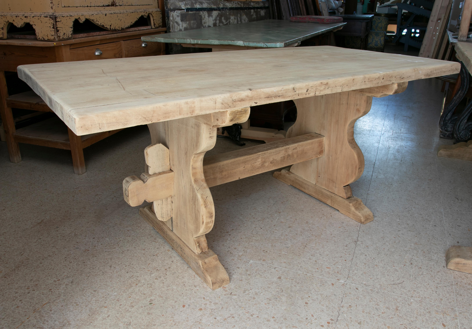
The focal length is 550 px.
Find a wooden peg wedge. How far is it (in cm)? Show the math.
Position in the image: (157, 167)
Edges: (155, 144), (165, 220)
Apparent size = √((165 − 155)² + (220 − 144)²) = 77 px
True size ≈ 33.6 cm
Distance = focal length × true size / apparent size = 550 × 33.6 / 77 = 240.0 cm
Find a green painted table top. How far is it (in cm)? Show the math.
Position in the image: (248, 33)
Edges: (142, 39), (345, 23)
Apparent size = √((345 − 142)² + (39 − 23)²) = 204 px
True size ≈ 134.7 cm
Distance = focal length × true size / apparent size = 550 × 134.7 / 204 = 363.2 cm
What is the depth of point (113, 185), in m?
3.180
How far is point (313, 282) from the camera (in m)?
2.360
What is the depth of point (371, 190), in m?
3.169
